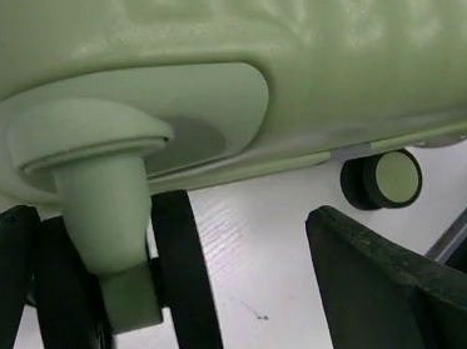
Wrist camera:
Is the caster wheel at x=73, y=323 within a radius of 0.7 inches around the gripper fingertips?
No
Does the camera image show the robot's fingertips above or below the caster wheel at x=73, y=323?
Above
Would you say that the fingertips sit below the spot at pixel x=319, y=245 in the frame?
No
